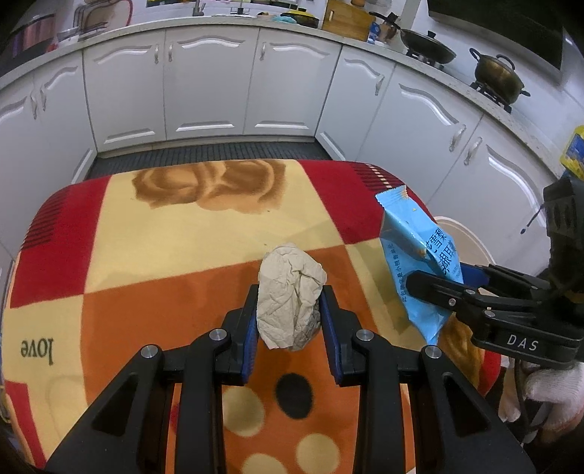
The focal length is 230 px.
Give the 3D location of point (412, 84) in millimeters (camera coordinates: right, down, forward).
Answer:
(462, -580, 647)

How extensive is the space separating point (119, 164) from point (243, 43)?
0.916m

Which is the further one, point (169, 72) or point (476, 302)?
point (169, 72)

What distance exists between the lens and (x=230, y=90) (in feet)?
3.290

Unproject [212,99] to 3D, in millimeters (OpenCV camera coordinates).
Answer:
(-419, -731, 1012)

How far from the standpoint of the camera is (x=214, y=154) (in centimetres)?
116.5

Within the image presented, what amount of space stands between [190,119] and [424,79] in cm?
114.2

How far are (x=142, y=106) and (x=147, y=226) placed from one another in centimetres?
114.1

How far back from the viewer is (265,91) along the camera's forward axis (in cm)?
107.3

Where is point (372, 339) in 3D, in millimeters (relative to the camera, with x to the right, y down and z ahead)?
(28, 36, 72)

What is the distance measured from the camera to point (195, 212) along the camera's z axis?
22.0 cm

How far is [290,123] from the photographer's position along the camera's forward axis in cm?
129.2

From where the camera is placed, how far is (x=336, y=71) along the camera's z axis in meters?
1.050

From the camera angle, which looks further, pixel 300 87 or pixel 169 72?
pixel 300 87

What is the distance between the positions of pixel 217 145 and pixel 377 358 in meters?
1.378

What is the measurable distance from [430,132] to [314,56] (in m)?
0.778

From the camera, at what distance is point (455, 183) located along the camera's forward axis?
0.600 meters

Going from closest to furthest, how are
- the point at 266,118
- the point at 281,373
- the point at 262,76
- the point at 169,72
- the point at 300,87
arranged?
1. the point at 281,373
2. the point at 169,72
3. the point at 262,76
4. the point at 300,87
5. the point at 266,118

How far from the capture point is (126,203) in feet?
0.682

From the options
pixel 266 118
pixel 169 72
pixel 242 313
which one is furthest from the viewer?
pixel 266 118

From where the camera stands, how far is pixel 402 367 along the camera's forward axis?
0.203ft

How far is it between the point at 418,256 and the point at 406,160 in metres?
0.804

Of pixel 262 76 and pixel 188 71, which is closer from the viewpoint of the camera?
pixel 188 71
